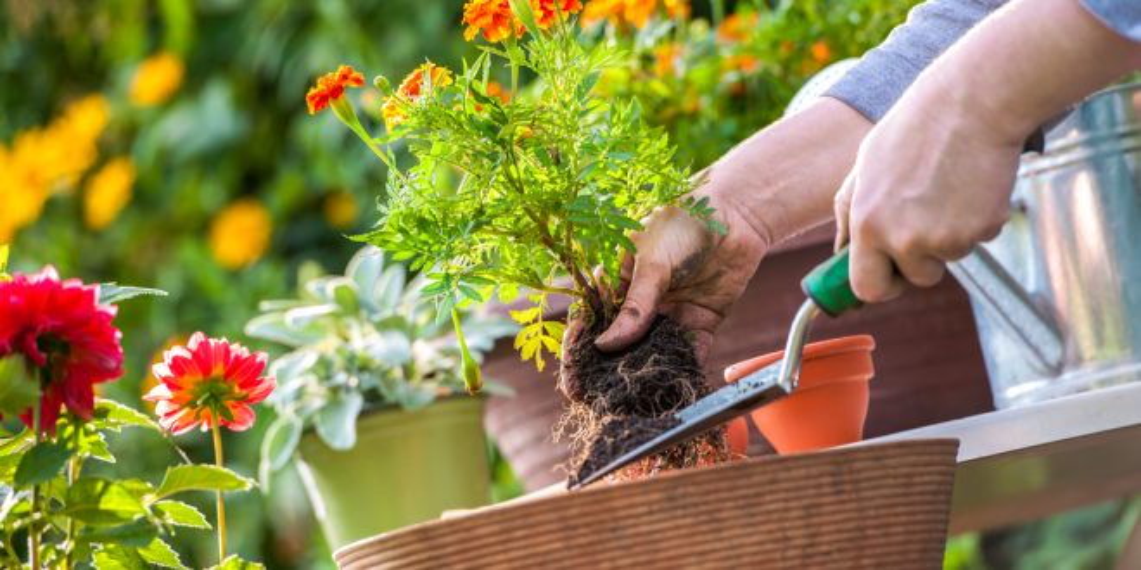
<question>For this image, determine the depth of the small orange pot at (x=816, y=396). Answer in feet. Roughly is fine. Format: JSON</question>
<answer>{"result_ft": 5}</answer>
<question>What distance separates the leafy plant in pot at (x=374, y=399) from the camera (feet)? Roughly is fine. Format: JSON</question>
<answer>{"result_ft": 7}</answer>
<question>How far off is the metal trowel blade at (x=702, y=417) from the green plant pot at (x=398, y=470) (feet)? Roughly is fine. Format: JSON</question>
<answer>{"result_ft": 3}</answer>
<question>Tell me the distance between the camera and the metal trowel blade at (x=702, y=417). Answer in feet. Roughly is fine. Format: JSON</question>
<answer>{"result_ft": 4}</answer>
